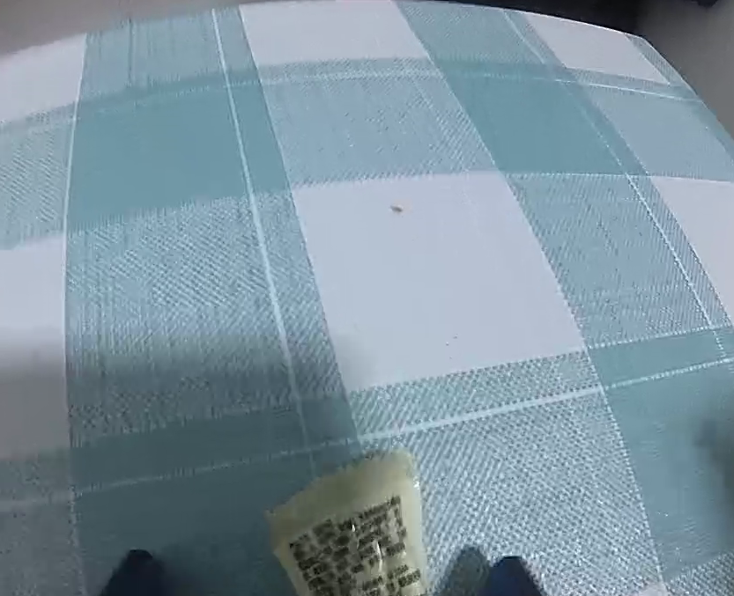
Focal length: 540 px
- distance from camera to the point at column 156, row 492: 11.6 centimeters
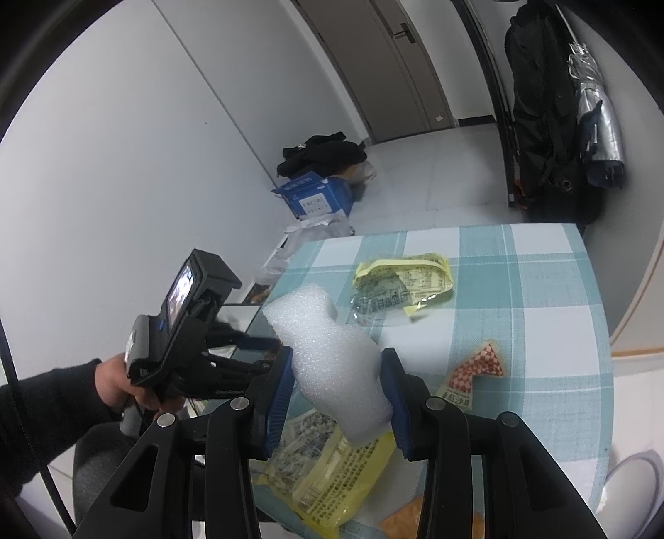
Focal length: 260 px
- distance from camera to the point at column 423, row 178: 133.0 centimeters
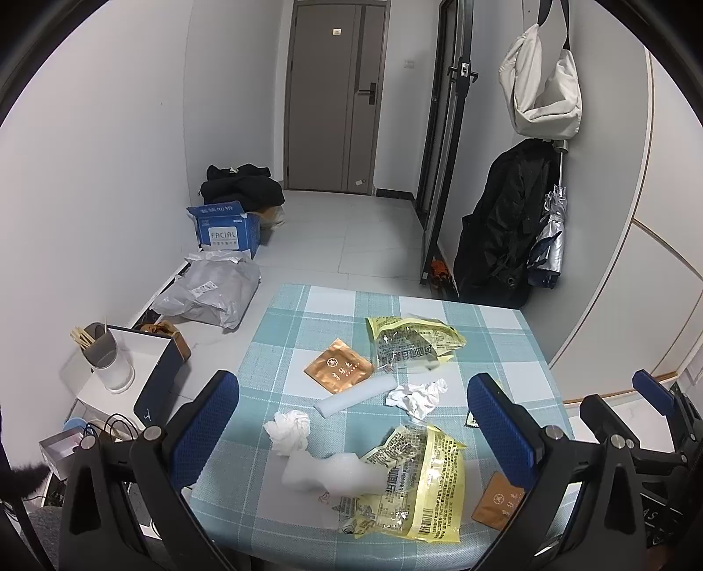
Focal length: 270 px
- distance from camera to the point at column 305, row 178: 232.2 centimeters
